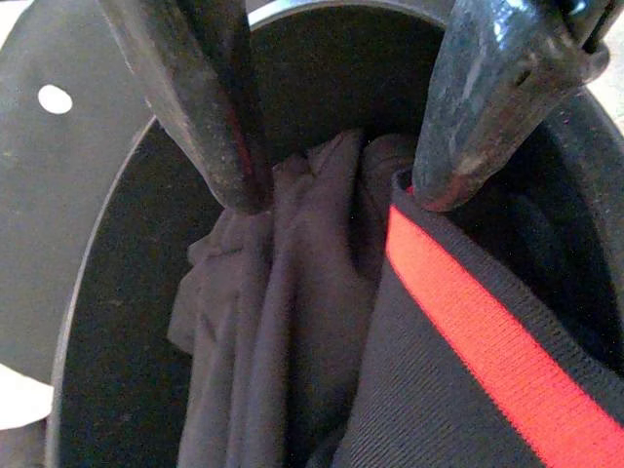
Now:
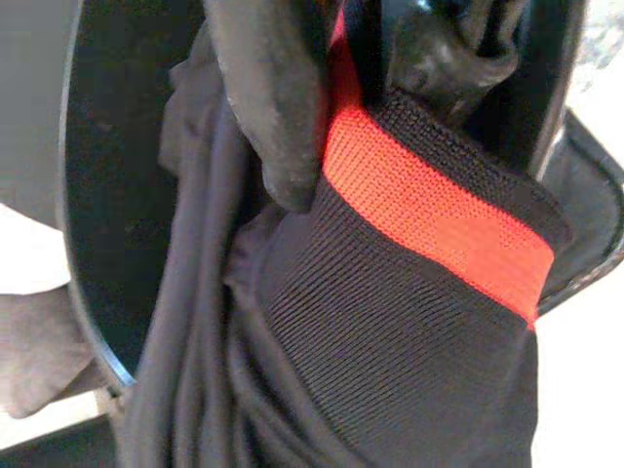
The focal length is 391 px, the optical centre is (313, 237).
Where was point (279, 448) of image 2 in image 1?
out of view
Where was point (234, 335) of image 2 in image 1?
out of view
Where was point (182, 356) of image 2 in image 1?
out of view
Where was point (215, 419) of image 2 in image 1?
out of view
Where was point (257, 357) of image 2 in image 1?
out of view
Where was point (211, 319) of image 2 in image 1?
out of view
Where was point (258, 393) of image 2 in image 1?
out of view
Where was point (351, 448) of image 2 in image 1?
out of view
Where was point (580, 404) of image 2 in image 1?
out of view
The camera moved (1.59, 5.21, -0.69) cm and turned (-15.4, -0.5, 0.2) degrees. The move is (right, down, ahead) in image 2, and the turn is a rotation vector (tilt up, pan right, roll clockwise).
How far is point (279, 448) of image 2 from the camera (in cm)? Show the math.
In image 1: out of view, so can't triangulate
Estimated depth: about 9.1 cm
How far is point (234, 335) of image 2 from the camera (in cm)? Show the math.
In image 1: out of view, so can't triangulate
Estimated depth: about 9.8 cm
